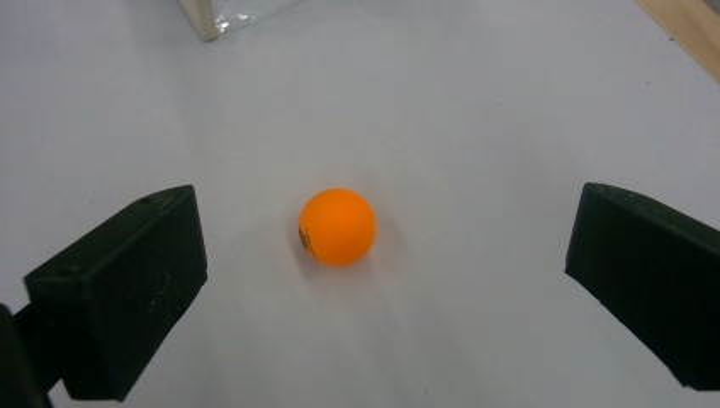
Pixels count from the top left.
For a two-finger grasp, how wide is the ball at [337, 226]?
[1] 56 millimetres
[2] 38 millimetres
[2] 38 millimetres
